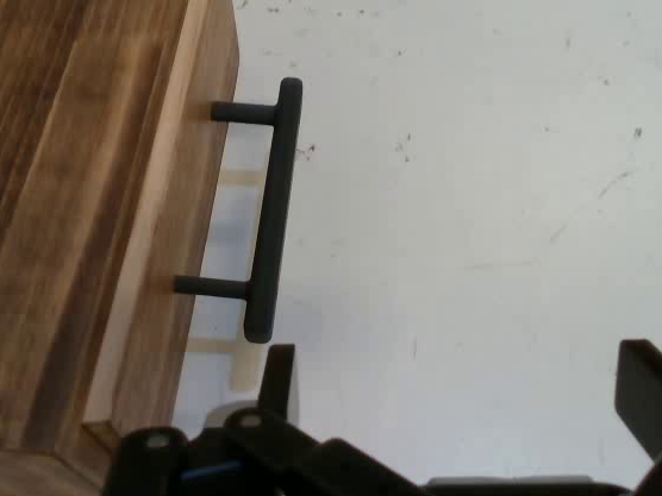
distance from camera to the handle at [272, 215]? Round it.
0.41 m.
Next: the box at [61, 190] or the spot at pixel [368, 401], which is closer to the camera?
The box at [61, 190].
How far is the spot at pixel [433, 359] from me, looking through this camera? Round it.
0.43 m.
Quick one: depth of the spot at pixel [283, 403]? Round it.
0.14 m.
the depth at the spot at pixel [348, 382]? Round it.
0.43 m.
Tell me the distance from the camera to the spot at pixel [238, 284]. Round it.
0.39 m.
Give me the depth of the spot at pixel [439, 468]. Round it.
0.40 m.
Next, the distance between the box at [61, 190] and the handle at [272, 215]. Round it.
0.12 m.
